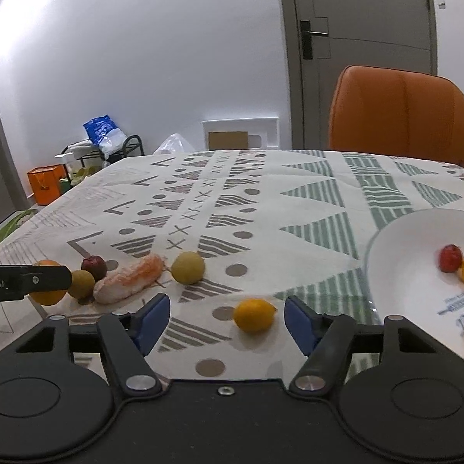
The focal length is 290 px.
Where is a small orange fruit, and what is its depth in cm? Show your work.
Pixel: (254, 314)
Opposite edges: (243, 331), (264, 299)
Size in the image = √((264 - 243)² + (331 - 299)²) = 38 px
Physical size ≈ 2.6 cm
Distance from the camera = focal length × physical size / size in the image = 290 × 2.6 / 38 = 19.8 cm
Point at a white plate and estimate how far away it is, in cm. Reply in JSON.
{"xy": [400, 268], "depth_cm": 19.1}
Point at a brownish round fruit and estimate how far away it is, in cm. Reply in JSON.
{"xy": [81, 283], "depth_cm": 22.2}
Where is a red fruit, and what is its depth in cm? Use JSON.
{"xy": [450, 258], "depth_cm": 18.5}
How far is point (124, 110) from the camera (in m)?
1.757
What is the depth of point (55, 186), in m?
2.090
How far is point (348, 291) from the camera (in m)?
0.204
